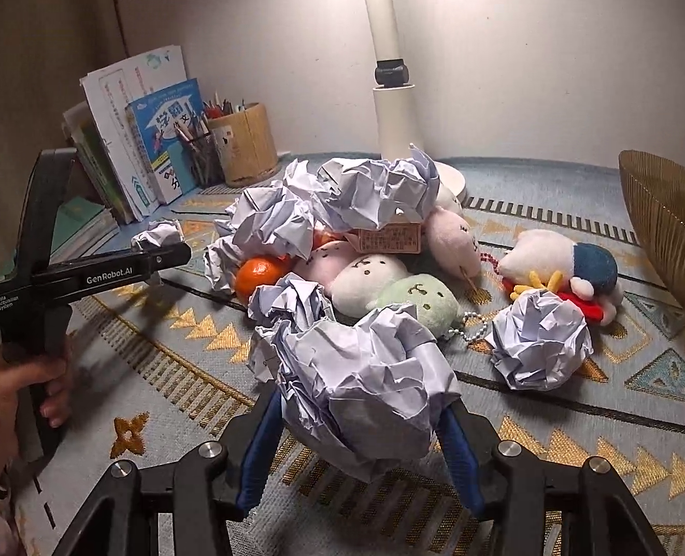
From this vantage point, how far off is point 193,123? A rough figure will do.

538 mm.

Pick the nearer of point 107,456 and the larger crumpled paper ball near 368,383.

The larger crumpled paper ball near 368,383.

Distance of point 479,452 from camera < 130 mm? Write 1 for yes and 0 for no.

1

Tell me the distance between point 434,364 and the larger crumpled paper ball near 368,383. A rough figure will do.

27 mm.

